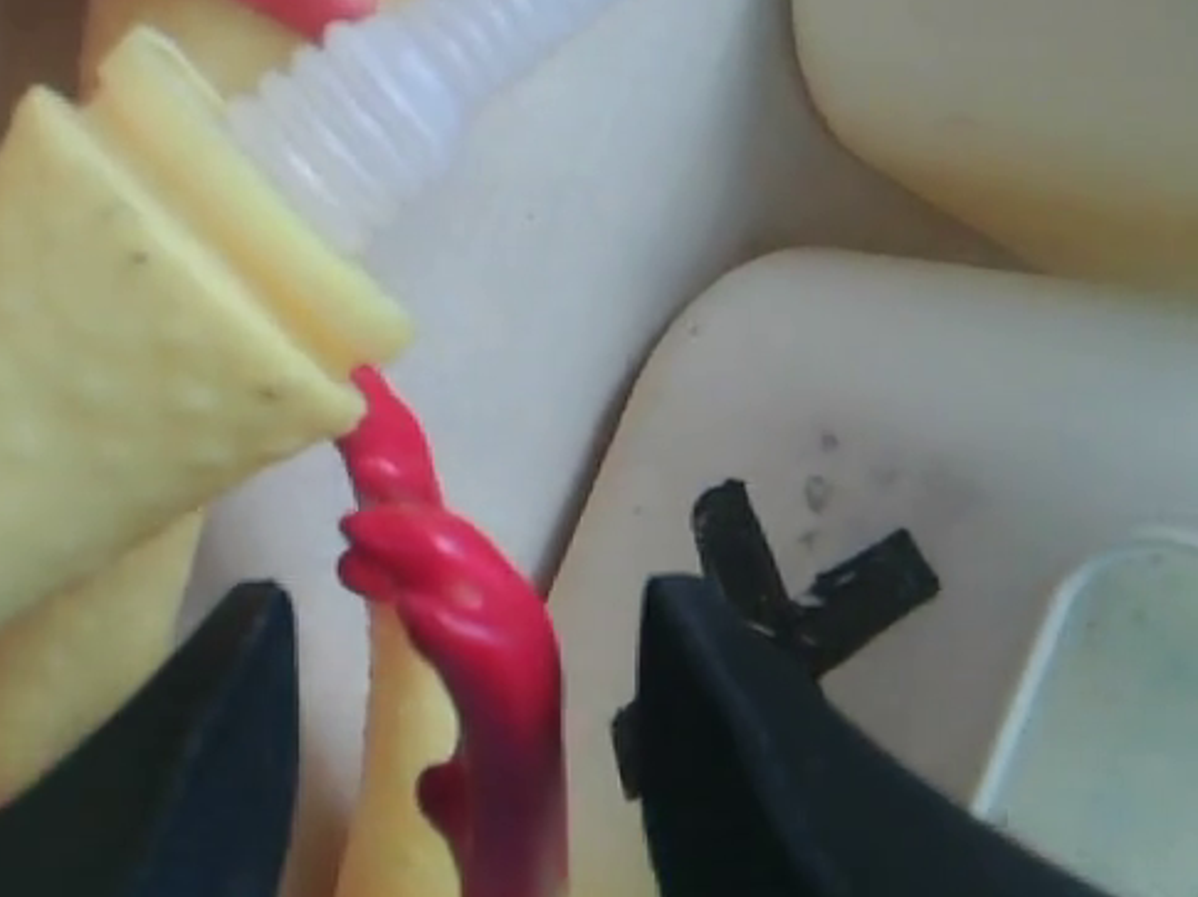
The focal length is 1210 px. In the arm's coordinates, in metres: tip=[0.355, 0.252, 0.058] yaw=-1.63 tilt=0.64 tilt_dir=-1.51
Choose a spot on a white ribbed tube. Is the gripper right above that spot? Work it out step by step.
White ribbed tube: pixel (500, 13)
Where the gripper would land: (465, 664)
Error right in the image ~ 0.006 m
Error up in the image ~ 0.062 m
Image right, in the arm's axes = (cos(yaw), sin(yaw)) = (cos(-1.63), sin(-1.63)) = (-0.059, -0.998)
Image up, in the arm's axes = (-sin(yaw), cos(yaw)) = (0.998, -0.059)
Move = error right * image right + error up * image up = 0.006 * (-0.059, -0.998) + 0.062 * (0.998, -0.059) = (0.062, -0.010) m
Target = tip + move = (0.355, 0.252) + (0.062, -0.010) = (0.417, 0.242) m
Length of the move = sqrt(0.062**2 + (-0.010)**2) = 0.063 m
Lined up (within 0.02 m)? 0.063 >= 0.02, so no
